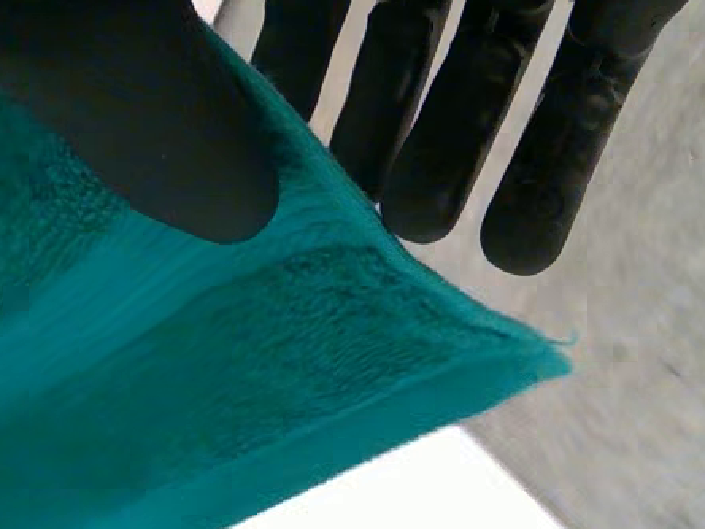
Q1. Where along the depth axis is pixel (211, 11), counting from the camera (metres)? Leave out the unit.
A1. 0.841

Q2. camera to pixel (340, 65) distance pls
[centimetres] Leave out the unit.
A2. 73.4

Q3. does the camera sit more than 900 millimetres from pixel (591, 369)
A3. nope

